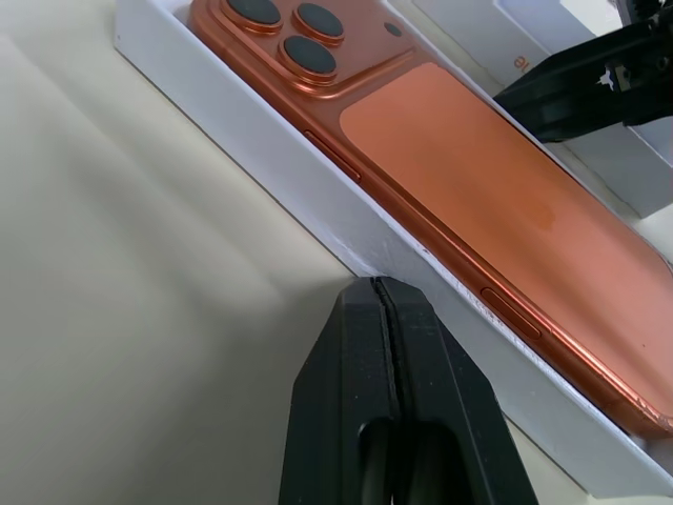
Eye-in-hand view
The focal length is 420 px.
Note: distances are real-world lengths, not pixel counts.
point (325, 329) / point (2, 167) distance: 0.07 metres
farther from lens, point (116, 134) or point (16, 324): point (116, 134)
distance from camera to point (325, 329): 0.08 metres
point (485, 141) camera distance: 0.12 metres
sensor-to-point (608, 361) distance: 0.09 metres
point (2, 167) depth from viewpoint: 0.08 metres
sensor-to-point (268, 348) distance: 0.09 metres
